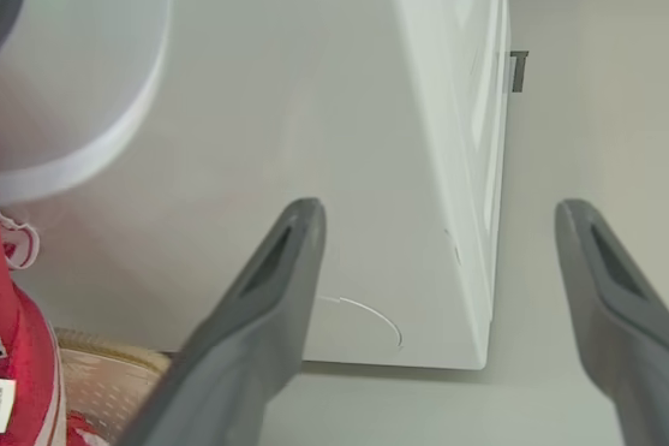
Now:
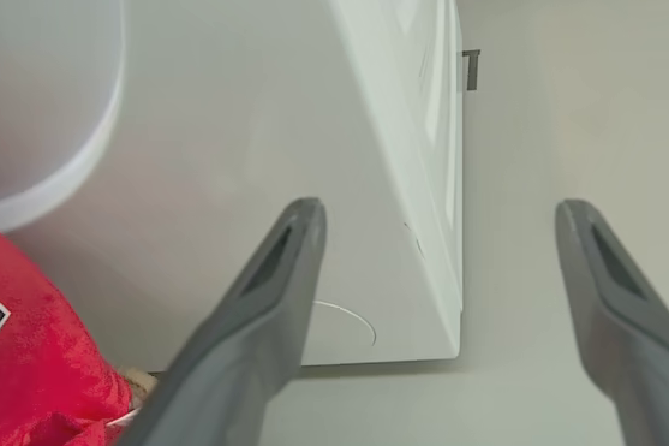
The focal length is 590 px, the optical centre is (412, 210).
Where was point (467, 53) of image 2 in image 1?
[515, 54]
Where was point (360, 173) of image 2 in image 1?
[403, 170]
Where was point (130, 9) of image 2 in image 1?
out of view
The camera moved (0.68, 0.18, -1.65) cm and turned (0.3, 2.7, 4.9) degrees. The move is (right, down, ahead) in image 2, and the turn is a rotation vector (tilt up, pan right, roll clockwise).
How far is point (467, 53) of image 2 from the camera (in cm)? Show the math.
In image 1: (515, 54)
Lens distortion: small
Without the rotation = (515, 54) rotated by (-0.3, -2.7, -4.9) degrees = (473, 51)
Disparity in x = 473 - 467 = 6 px, too small to triangulate
Depth ≈ 74.9 cm
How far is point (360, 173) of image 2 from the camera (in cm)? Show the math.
In image 1: (403, 170)
Lens distortion: small
Without the rotation = (403, 170) rotated by (-0.3, -2.7, -4.9) degrees = (372, 175)
Disparity in x = 372 - 360 = 12 px
Pixels from centre = 372 - 412 = -40 px
Depth = (focal length · move right - pixels from centre · move ahead) / disparity = (590 · 0.68 - (-40) · (-1.65)) / 12 = (401.2 - 66) / 12 = 335.2 / 12 = 27.9 cm
